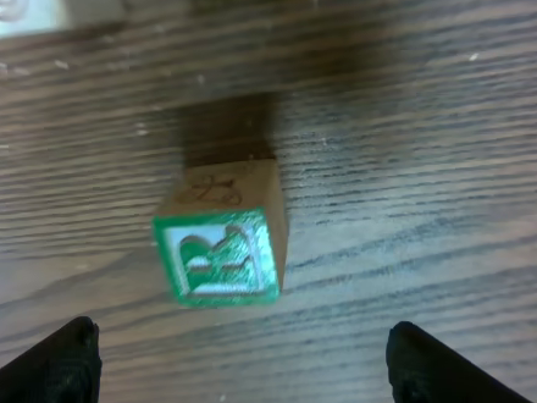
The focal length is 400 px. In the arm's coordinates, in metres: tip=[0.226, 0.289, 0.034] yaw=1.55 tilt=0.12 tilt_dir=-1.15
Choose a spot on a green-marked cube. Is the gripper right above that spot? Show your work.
Green-marked cube: at (220, 248)
Going straight down, the gripper lands at: (257, 304)
Gap right in the picture ≈ -0.010 m
Gap up in the picture ≈ 0.017 m
Picture right, in the arm's axes = (cos(yaw), sin(yaw)) = (cos(1.55), sin(1.55)) = (0.021, 1.000)
Picture up, in the arm's axes = (-sin(yaw), cos(yaw)) = (-1.000, 0.021)
Move = gap right × picture right + gap up × picture up = -0.010 × (0.021, 1.000) + 0.017 × (-1.000, 0.021) = (-0.017, -0.010) m
New position = tip + move = (0.226, 0.289) + (-0.017, -0.010) = (0.209, 0.279) m
Distance to move = √((-0.017)² + (-0.010)²) = 0.01972 m
Lined up (within 0.02 m)? 0.01972 < 0.02, so yes
